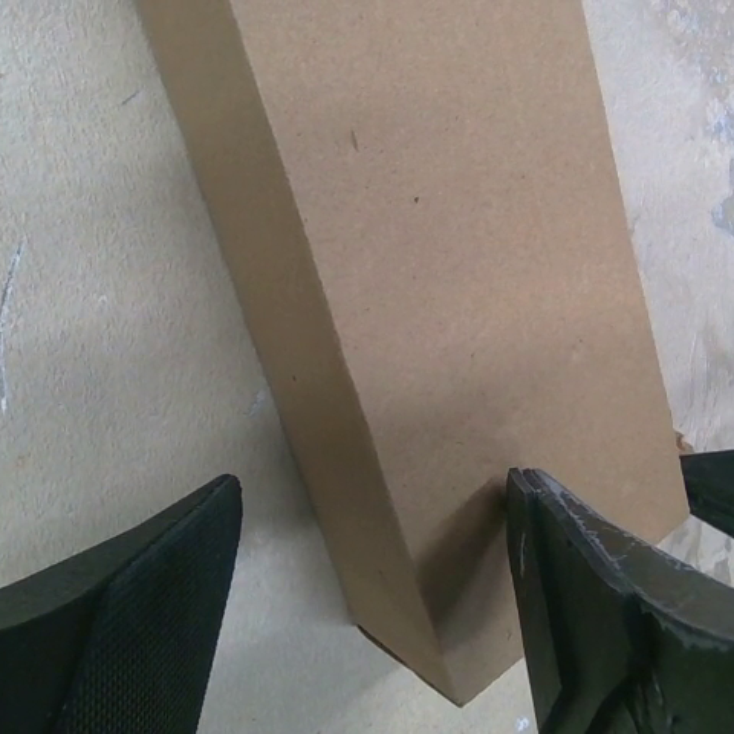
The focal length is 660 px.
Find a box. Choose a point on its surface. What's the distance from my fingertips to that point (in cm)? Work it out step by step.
Where the fingertips would meet: pixel (382, 479), depth ≈ 14.8 cm
Box: pixel (390, 123), depth ≈ 13.0 cm
Forward = object depth - fingertip depth = 13.0 - 14.8 = -1.8 cm
Right of the fingertips ≈ 0.3 cm
Down from the fingertips ≈ -7.3 cm
Distance = sqrt(forward^2 + right^2 + down^2) = sqrt((-1.8)^2 + 0.3^2 + (-7.3)^2) = 7.5 cm
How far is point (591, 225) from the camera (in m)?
0.163
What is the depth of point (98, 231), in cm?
14.8
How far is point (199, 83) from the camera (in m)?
0.135
